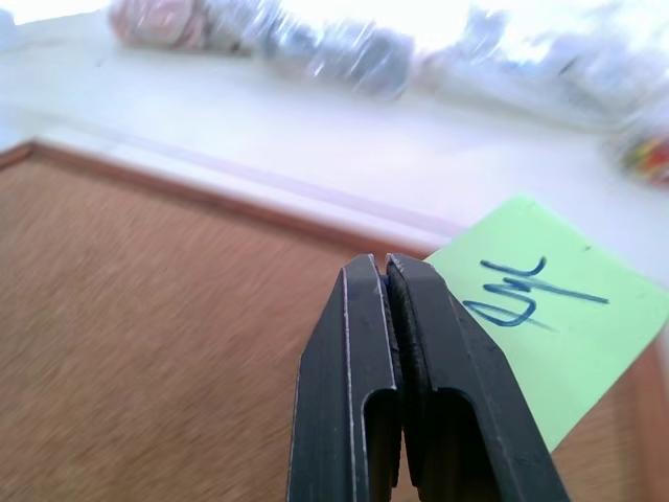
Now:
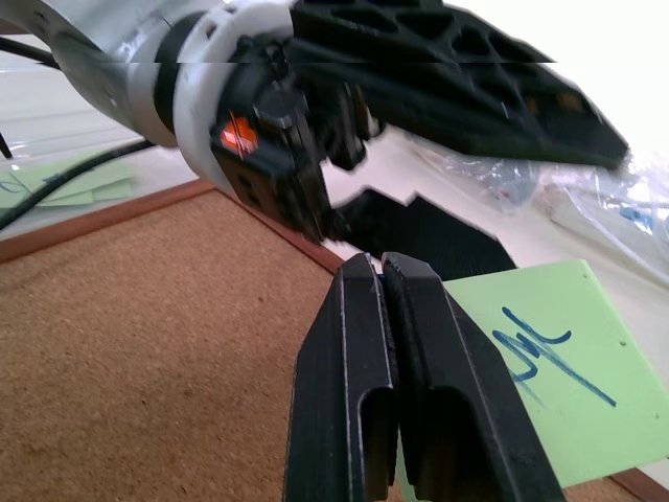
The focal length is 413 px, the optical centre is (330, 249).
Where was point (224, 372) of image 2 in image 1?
[36, 344]
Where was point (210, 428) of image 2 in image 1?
[14, 413]
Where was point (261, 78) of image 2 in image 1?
out of view
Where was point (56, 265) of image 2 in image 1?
out of view
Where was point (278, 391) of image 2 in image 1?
[112, 342]
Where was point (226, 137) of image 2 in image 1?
out of view
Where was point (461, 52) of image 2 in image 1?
out of view
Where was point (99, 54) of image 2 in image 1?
out of view
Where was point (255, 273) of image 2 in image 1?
[82, 228]
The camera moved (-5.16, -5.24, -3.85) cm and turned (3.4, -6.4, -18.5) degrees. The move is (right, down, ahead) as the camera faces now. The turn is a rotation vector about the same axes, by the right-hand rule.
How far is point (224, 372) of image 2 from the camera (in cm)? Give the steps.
Match in image 1: (36, 344)
Lens distortion: small
Corrected for the turn = (36, 344) rotated by (-3.4, 6.4, 18.5) degrees = (81, 276)
Parallax in x = 81 - 224 = -143 px
Pixels from centre = 81 - 330 = -249 px
Depth = (focal length * move right - pixels from centre * move ahead) / parallax = (413 * (-5.16) - (-249) * (-3.85)) / (-143) = (-2131.08 - 958.65) / (-143) = -3089.73 / (-143) = 21.6 cm
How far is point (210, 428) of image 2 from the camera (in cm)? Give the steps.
Match in image 1: (14, 413)
Lens distortion: too large to triangulate
Estimated depth ~ 18.7 cm
